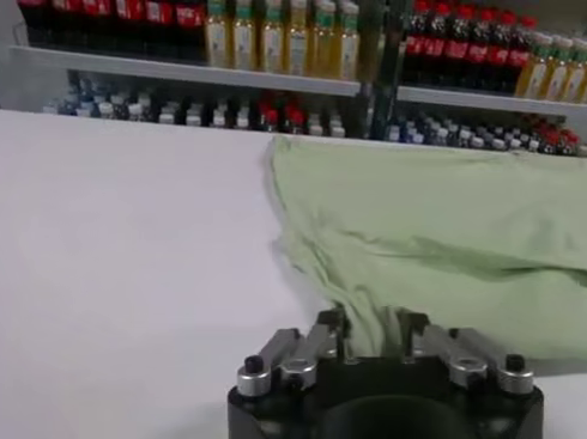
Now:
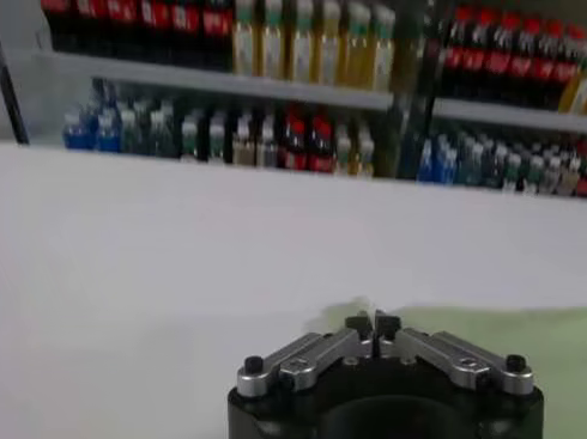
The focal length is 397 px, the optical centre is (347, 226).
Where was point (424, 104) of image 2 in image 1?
[389, 91]
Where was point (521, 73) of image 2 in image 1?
[478, 59]
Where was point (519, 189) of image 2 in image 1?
hidden
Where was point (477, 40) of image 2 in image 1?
[436, 28]
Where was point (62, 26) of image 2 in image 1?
[38, 21]
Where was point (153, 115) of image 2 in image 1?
[131, 107]
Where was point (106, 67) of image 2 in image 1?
[80, 60]
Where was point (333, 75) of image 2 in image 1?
[303, 66]
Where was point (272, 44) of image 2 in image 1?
[243, 36]
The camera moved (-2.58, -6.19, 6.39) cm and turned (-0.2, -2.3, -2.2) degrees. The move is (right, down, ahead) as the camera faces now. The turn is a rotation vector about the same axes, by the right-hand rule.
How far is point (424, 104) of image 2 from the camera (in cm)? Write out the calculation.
Same point in image 1: (389, 91)
Lens distortion: small
With the camera's turn undone = (389, 91) rotated by (0.2, 2.3, 2.2) degrees = (410, 91)
Shift in x = 410 - 424 = -14 px
Pixels from centre = 410 - 347 = 63 px
Depth = (focal length * move right - pixels from centre * move ahead) / shift = (397 * (-2.58) - 63 * 6.39) / (-14) = (-1024.26 - 402.57) / (-14) = -1426.83 / (-14) = 101.9 cm
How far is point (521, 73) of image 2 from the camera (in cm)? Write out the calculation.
Same point in image 1: (478, 59)
Lens distortion: small
With the camera's turn undone = (478, 59) rotated by (0.2, 2.3, 2.2) degrees = (503, 60)
Shift in x = 503 - 521 = -18 px
Pixels from centre = 503 - 347 = 156 px
Depth = (focal length * move right - pixels from centre * move ahead) / shift = (397 * (-2.58) - 156 * 6.39) / (-18) = (-1024.26 - 996.84) / (-18) = -2021.1 / (-18) = 112.3 cm
